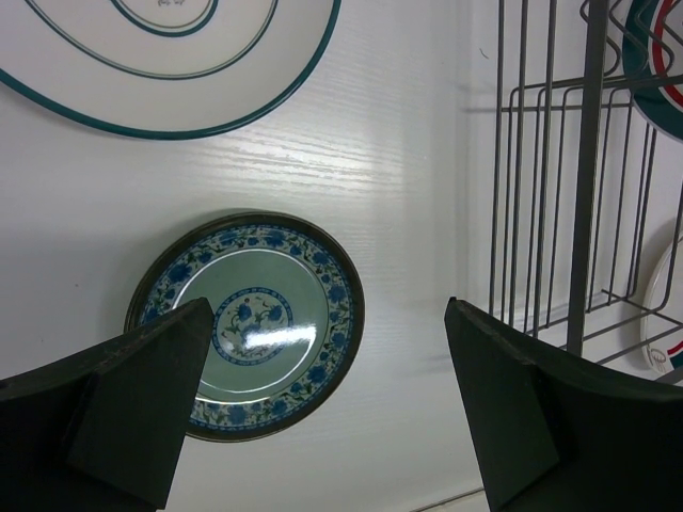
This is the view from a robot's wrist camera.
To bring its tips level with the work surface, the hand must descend 5.0 inches.
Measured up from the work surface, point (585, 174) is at 4.1 inches.
